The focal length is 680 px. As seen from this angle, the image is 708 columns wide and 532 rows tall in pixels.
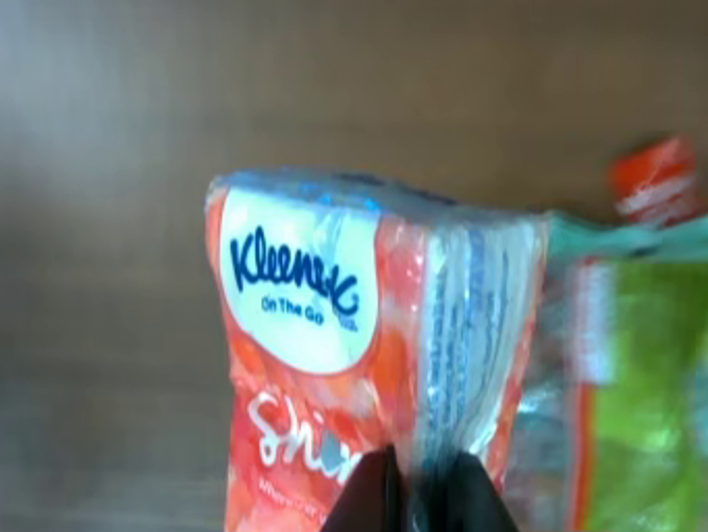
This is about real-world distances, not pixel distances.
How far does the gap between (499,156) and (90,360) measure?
232 millimetres

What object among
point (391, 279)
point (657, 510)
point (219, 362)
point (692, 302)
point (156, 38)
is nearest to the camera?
point (391, 279)

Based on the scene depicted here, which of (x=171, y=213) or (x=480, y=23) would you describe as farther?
(x=171, y=213)

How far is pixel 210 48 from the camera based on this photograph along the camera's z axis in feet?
1.064

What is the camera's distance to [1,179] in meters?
0.352

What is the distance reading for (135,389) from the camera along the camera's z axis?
0.363 metres

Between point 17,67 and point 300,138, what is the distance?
0.142 m

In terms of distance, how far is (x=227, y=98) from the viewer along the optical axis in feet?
1.075

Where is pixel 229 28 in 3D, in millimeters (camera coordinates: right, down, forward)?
(-58, -113, 321)

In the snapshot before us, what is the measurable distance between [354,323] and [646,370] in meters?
0.216

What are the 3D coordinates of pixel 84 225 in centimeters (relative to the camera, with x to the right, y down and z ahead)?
(-13.3, -2.1, 35.0)

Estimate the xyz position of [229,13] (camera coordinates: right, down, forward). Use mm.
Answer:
(-58, -119, 320)

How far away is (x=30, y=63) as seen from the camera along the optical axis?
0.338 metres

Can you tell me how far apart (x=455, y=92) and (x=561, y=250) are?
90mm

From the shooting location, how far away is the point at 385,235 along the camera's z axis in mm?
88

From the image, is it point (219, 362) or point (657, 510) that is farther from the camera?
point (219, 362)

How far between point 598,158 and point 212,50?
0.191 meters

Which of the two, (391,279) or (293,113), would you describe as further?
(293,113)

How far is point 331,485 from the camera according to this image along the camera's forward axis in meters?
0.110

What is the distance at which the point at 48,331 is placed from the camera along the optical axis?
14.31 inches

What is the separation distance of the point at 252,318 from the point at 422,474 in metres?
0.039

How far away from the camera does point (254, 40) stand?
1.052ft

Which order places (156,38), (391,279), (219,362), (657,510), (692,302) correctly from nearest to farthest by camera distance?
(391,279)
(692,302)
(657,510)
(156,38)
(219,362)
